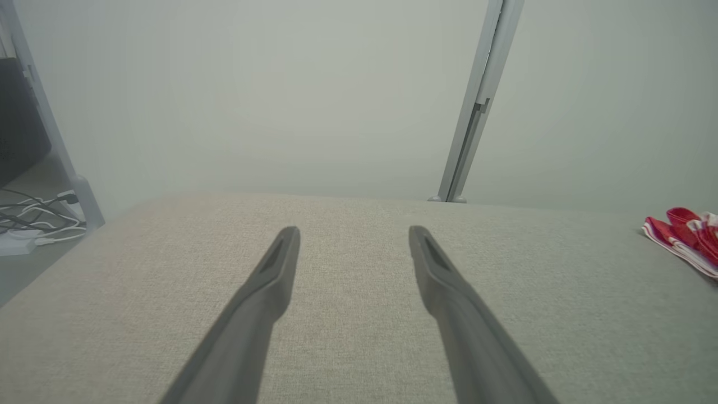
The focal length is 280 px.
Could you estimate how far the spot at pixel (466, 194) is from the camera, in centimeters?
From the viewpoint of this photo, the spot at pixel (466, 194) is 77.2 cm away.
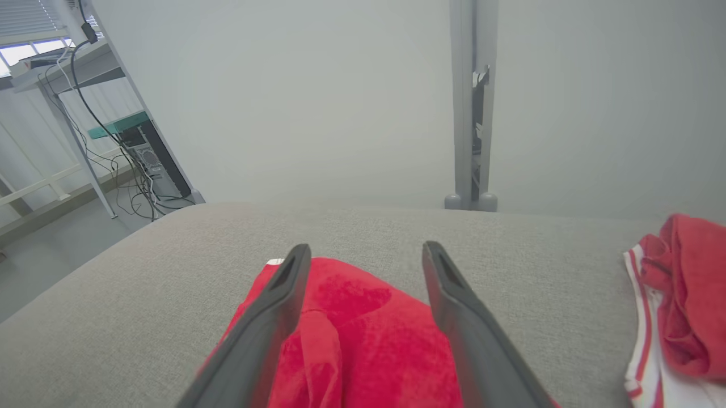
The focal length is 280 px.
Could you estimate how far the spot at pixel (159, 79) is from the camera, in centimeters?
From the viewpoint of this photo, the spot at pixel (159, 79) is 82.9 cm away.
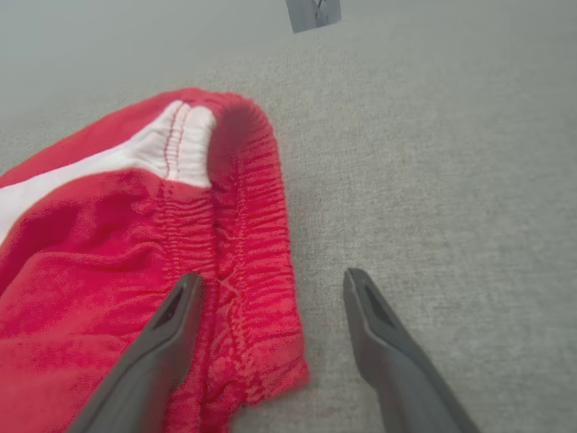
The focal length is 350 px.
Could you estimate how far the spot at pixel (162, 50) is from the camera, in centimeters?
From the viewpoint of this photo, the spot at pixel (162, 50) is 55.1 cm away.
